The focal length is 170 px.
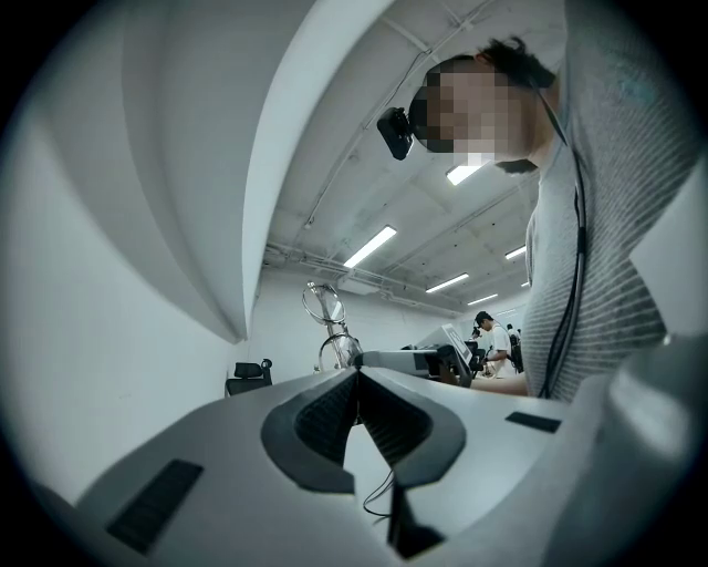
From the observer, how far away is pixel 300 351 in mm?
2991

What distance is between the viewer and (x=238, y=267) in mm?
469

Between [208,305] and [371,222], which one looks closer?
[208,305]

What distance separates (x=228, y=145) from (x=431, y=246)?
3.619m

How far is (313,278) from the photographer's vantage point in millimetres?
3805

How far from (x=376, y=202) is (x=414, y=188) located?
0.588 m

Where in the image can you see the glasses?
(325, 310)

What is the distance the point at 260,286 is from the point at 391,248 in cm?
277.5

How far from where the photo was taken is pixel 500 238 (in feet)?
9.681

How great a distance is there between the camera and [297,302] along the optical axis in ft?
11.045

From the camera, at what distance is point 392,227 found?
226.3cm

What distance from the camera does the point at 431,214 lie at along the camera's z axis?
8.422 feet

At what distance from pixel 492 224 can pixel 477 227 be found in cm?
35.1

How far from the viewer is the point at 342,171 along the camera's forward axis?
191.8 cm

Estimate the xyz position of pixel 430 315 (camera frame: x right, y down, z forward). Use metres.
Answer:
(2.494, 1.109, 5.129)

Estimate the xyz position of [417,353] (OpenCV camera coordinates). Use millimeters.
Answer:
(69, 80, 168)

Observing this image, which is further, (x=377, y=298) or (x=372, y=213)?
(x=377, y=298)

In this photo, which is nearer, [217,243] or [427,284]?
[217,243]
